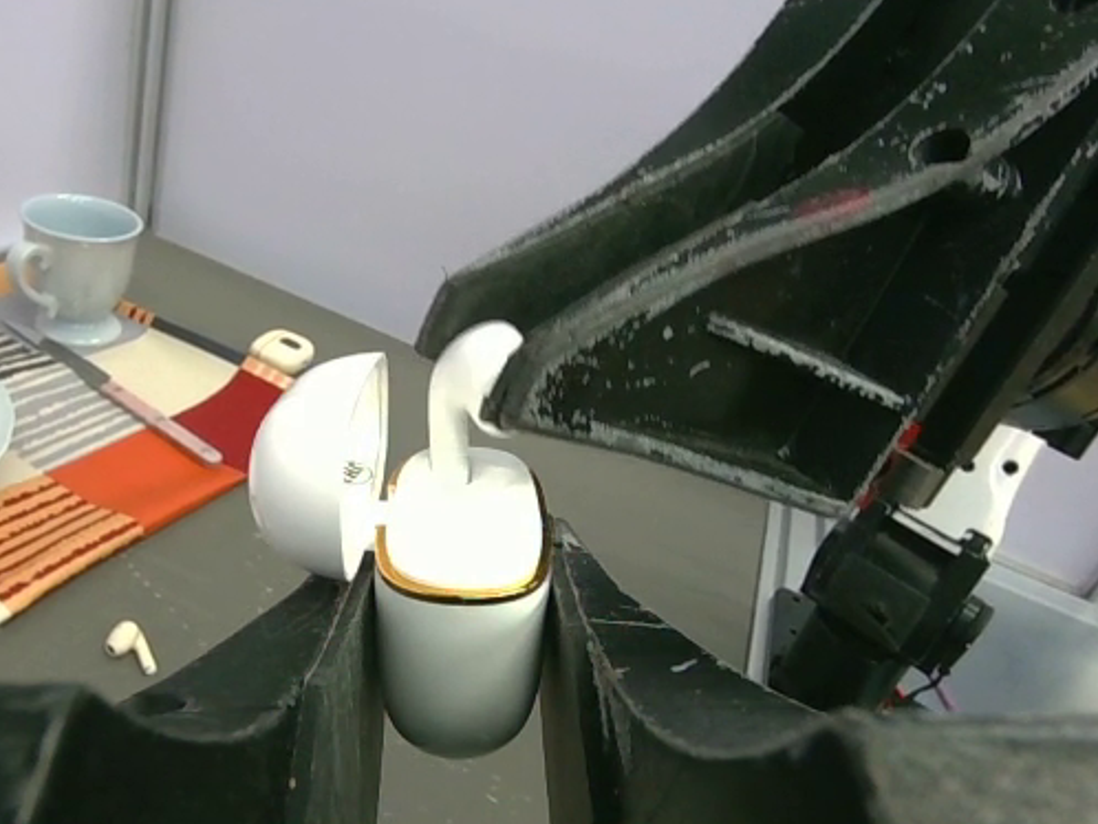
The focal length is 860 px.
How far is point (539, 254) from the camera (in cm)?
13.8
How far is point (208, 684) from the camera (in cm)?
8.0
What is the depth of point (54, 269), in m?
0.62
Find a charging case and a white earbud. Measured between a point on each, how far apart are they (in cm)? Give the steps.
Charging case: pixel (461, 549), depth ≈ 10.8 cm
White earbud: pixel (124, 640), depth ≈ 43.8 cm
Difference across the image ≈ 19.3 cm
Depth difference = 43.8 - 10.8 = 33.0 cm
Straight-line distance = sqrt(difference across the image^2 + depth difference^2) = sqrt(19.3^2 + 33.0^2) = 38.2 cm
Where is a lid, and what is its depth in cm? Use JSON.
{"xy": [320, 441], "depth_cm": 10.0}
